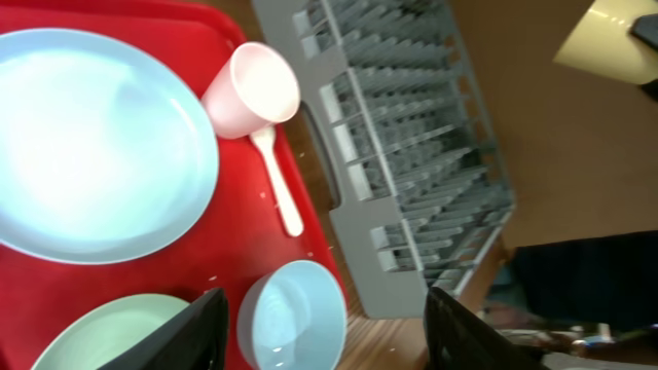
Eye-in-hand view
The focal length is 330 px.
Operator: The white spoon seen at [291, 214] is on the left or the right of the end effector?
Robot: For the white spoon seen at [291, 214], it's left.
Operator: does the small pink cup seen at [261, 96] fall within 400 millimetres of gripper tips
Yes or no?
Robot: Yes
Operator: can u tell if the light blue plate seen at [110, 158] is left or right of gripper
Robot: My answer: left.
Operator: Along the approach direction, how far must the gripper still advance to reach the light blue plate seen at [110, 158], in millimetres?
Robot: Roughly 183 millimetres ahead of the tips.
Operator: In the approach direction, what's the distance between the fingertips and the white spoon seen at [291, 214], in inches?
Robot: 10.4 inches or so.
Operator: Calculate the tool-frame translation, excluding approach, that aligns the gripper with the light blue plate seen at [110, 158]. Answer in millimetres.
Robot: Move 180 millimetres left and 28 millimetres down.
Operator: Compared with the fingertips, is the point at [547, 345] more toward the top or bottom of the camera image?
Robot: The point at [547, 345] is closer to the bottom edge than the fingertips.
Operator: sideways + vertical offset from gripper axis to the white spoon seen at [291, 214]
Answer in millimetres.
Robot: You'd move 44 millimetres left and 129 millimetres down.
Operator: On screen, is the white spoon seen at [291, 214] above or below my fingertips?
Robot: The white spoon seen at [291, 214] appears above the fingertips in the picture.
